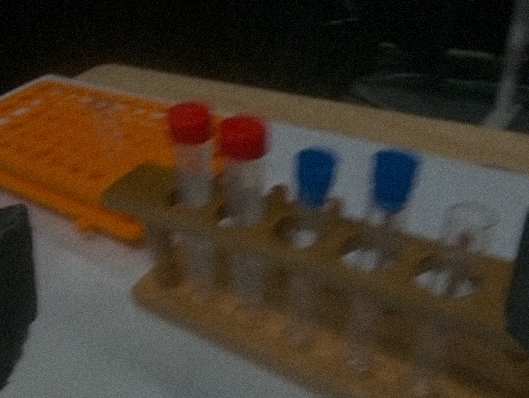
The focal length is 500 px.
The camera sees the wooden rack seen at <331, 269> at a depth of 8 inches.
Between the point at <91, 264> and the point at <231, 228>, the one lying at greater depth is the point at <91, 264>.
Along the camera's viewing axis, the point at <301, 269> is 8 inches out.
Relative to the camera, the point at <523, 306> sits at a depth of 4 inches.
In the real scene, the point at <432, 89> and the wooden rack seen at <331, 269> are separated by 75 inches, point to point.
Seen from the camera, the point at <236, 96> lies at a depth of 23 inches.
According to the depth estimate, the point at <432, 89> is 77 inches from the camera.
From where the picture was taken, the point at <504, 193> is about 14 inches away.
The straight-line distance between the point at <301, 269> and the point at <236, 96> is 16 inches.
